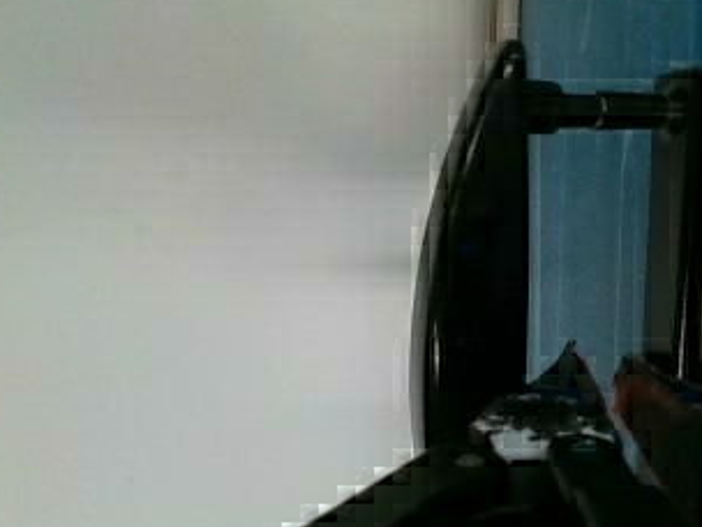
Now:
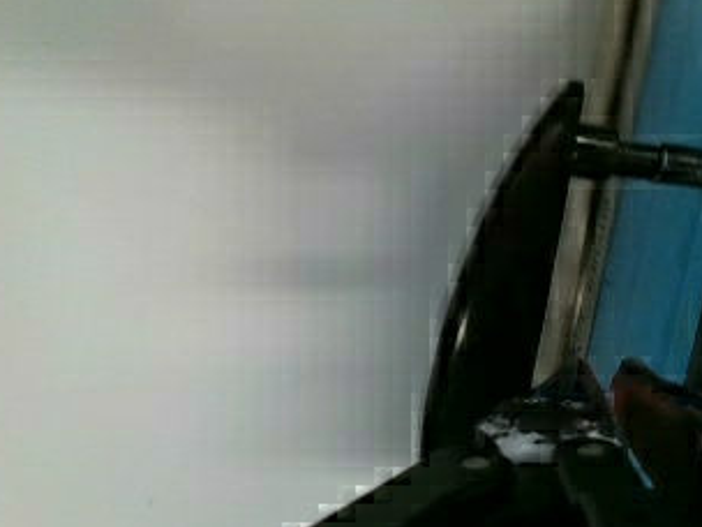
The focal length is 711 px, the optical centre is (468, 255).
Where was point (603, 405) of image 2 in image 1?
on the gripper
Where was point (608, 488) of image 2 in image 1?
on the gripper
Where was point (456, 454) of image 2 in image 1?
on the gripper
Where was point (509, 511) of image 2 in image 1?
on the gripper
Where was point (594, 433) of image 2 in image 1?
on the gripper
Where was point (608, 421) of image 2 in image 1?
on the gripper
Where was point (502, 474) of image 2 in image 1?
on the gripper
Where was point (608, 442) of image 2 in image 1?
on the gripper
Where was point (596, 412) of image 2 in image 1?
on the gripper
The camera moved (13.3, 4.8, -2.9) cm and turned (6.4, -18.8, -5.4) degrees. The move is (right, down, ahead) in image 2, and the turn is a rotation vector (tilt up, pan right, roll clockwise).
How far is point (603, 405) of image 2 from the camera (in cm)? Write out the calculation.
Match in image 1: it moves with the camera, so can't triangulate
Estimated depth: about 13.3 cm
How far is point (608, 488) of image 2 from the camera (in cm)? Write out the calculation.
Match in image 1: it moves with the camera, so can't triangulate
Estimated depth: about 9.2 cm
